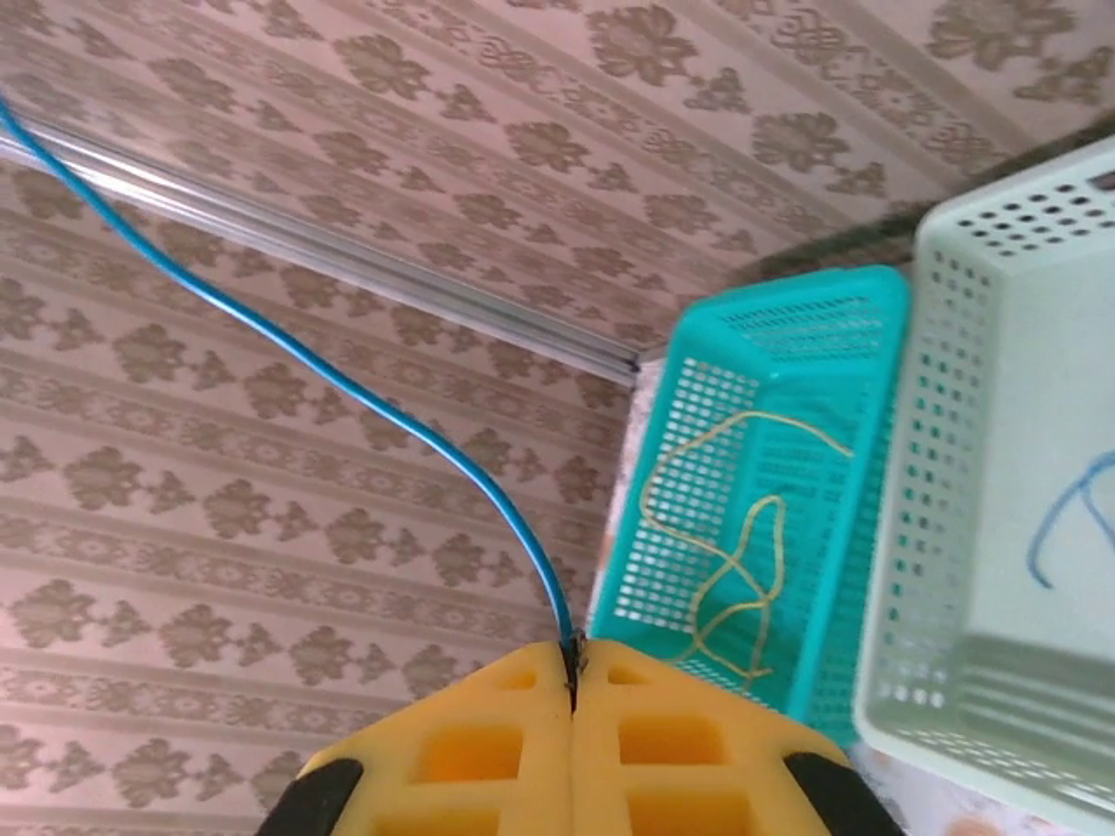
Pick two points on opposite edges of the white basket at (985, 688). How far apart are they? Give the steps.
Real size ≈ 33.7 cm
Opposite edges: (985, 188), (985, 791)
Apparent size = 791 - 188 = 603 px
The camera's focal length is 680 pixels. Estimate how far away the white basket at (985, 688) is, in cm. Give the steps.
Depth = focal length * real size / apparent size = 680 * 33.7 / 603 = 38.0 cm
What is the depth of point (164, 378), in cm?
74.6
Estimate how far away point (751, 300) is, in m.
0.561
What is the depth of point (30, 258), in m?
0.701
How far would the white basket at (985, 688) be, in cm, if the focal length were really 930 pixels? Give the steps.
Depth = focal length * real size / apparent size = 930 * 33.7 / 603 = 52.0 cm
